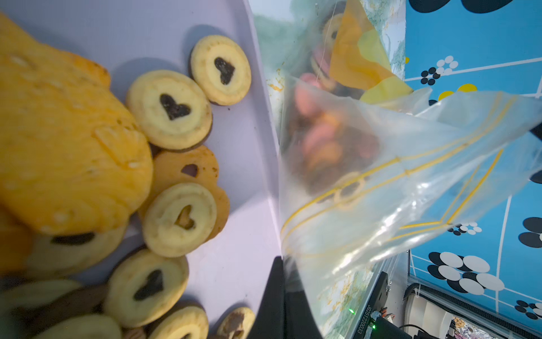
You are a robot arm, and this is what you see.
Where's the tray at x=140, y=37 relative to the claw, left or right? In the photo, the tray at x=140, y=37 is found to the left of the gripper.
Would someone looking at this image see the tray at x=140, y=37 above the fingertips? Yes.
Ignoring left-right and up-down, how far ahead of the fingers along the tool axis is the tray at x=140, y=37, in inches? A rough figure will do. Counting only the direction the gripper points, the tray at x=140, y=37 is ahead of the jaw tips by 1 inch.
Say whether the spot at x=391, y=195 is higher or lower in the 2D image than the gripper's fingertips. In the 2D image, the spot at x=391, y=195 appears higher than the gripper's fingertips.
